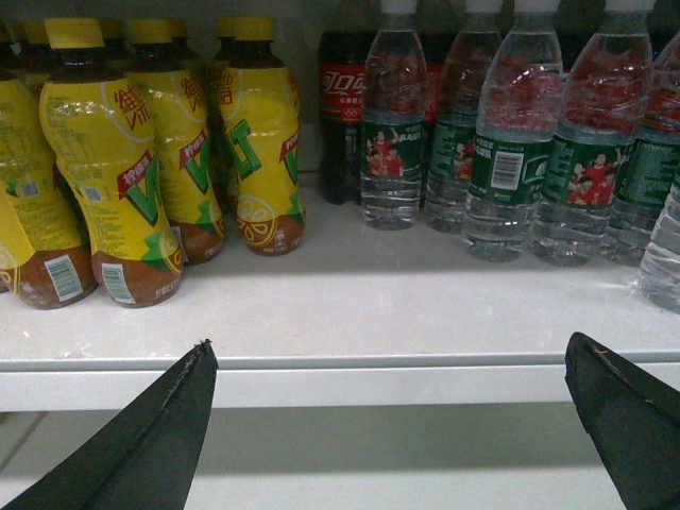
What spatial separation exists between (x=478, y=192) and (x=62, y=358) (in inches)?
13.99

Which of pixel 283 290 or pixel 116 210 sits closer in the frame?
pixel 116 210

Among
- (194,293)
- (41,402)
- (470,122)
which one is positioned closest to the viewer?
(41,402)

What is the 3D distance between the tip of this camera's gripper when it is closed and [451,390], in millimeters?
221

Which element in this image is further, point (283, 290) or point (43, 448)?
point (43, 448)

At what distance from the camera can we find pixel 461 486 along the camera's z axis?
47.9 cm

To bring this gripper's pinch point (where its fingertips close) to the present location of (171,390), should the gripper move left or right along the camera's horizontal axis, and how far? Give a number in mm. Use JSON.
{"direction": "left", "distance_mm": 42}

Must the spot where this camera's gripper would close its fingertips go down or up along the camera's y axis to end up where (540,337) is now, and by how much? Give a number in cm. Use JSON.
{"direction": "down", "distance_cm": 3.0}

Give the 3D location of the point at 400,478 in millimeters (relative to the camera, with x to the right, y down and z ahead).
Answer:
(58, 244, 489)

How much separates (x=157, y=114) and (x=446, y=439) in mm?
474

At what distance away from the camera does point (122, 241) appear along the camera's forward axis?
313 mm

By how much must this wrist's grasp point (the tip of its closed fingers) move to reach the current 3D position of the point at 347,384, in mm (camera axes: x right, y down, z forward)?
(-10, 59, 197)

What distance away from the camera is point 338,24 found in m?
0.489

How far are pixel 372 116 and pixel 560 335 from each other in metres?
0.258

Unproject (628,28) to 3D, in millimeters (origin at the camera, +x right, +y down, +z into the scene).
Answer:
(207, -178, 312)

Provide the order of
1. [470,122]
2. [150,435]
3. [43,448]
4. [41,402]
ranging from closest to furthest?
[150,435] < [41,402] < [470,122] < [43,448]

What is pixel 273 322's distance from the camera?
1.090 feet

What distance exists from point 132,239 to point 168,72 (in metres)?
0.131

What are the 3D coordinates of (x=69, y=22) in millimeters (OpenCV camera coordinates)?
(-170, -149, 256)

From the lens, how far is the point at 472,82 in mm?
380

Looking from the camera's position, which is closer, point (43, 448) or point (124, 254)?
point (124, 254)

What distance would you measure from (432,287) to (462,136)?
0.151m

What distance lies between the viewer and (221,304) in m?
0.352

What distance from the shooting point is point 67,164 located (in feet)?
0.922

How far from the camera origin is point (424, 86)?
40.2cm

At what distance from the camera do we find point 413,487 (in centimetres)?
47.9

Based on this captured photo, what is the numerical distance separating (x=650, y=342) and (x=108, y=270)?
41.0 cm
